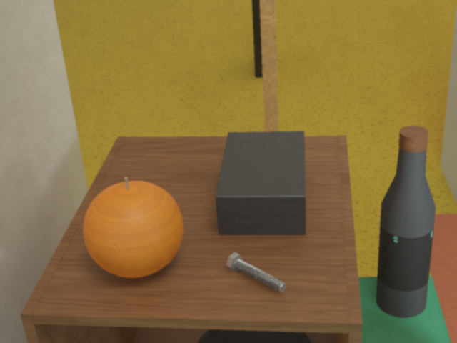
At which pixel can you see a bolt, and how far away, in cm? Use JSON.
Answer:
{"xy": [254, 272], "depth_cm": 53.3}

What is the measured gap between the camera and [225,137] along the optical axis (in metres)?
0.757

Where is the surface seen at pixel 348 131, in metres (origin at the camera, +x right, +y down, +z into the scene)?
(0.501, -0.166, 2.923)

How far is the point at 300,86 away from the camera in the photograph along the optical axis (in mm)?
3385

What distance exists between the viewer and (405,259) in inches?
30.98

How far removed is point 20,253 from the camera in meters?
0.646

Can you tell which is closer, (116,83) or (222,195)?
(222,195)

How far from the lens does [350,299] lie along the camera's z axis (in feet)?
1.676

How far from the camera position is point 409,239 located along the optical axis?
0.773 metres

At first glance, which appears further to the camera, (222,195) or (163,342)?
(163,342)

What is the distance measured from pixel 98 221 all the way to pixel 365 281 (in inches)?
18.71

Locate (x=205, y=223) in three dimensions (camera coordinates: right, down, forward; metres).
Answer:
(-0.020, 0.045, 0.612)

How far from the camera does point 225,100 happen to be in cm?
328.9

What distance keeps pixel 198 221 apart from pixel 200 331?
247 mm

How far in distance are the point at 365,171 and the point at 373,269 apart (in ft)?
1.977

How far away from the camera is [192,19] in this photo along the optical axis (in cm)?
444.4

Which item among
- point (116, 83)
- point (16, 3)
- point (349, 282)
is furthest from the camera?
point (116, 83)

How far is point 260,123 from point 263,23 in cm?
125.1
